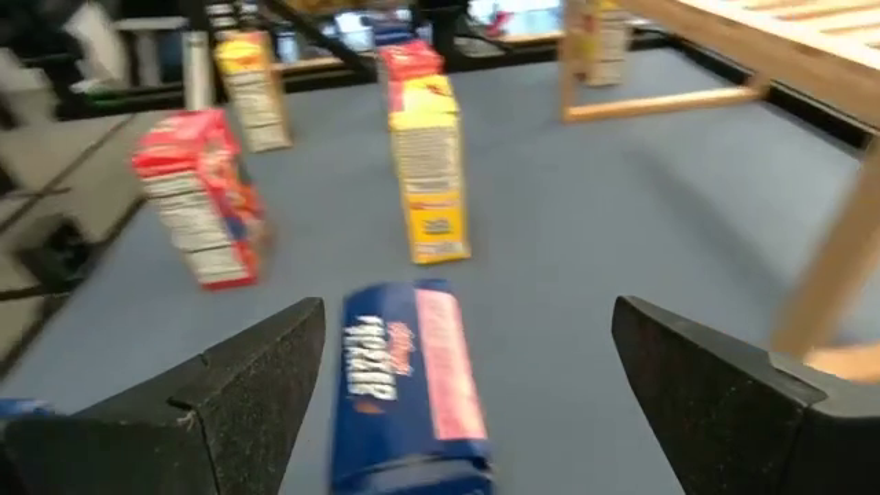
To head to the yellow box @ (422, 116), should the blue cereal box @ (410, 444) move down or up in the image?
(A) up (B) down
A
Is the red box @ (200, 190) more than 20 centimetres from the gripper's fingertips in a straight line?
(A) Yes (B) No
A
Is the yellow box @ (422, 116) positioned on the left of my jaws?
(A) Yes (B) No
A
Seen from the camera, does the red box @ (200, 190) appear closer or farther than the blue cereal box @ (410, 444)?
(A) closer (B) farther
B
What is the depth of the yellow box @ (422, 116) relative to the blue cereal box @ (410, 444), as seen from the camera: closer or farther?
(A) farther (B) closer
A
